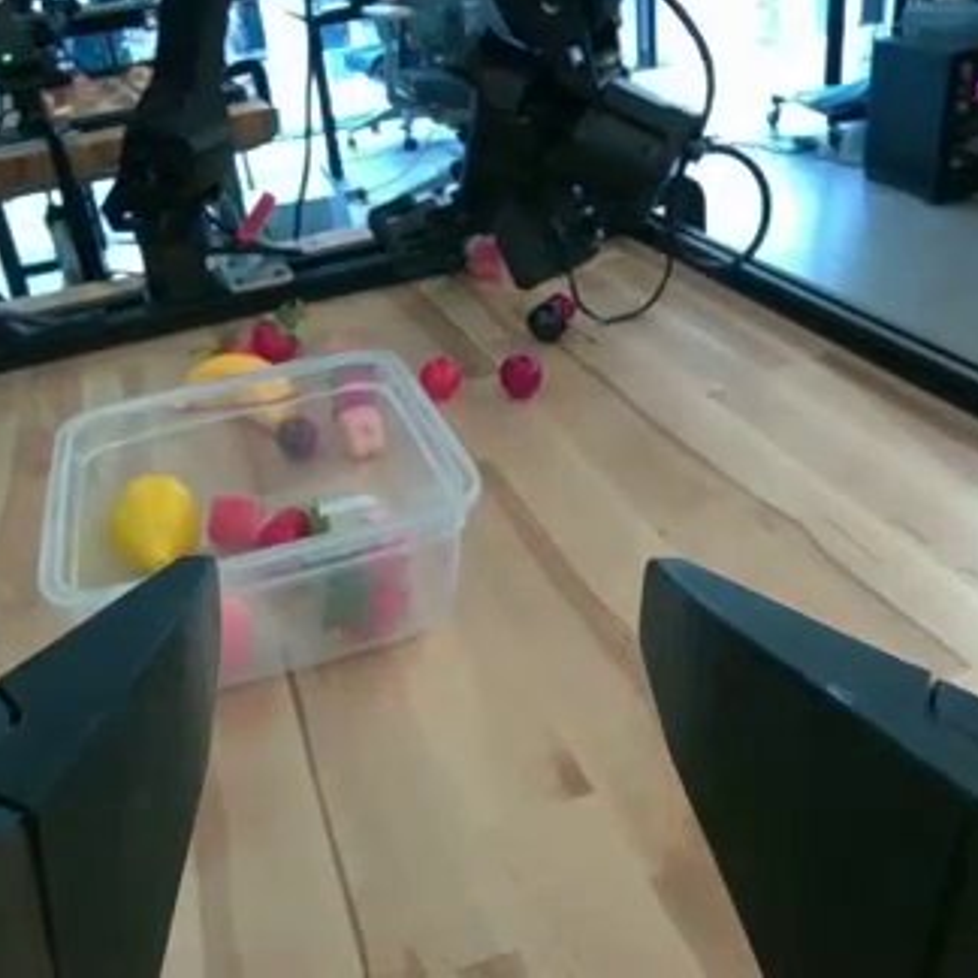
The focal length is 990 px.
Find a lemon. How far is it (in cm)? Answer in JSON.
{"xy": [158, 514], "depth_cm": 45.2}
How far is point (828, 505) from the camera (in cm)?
44.5
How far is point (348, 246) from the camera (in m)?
0.83
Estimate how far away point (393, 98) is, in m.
3.63
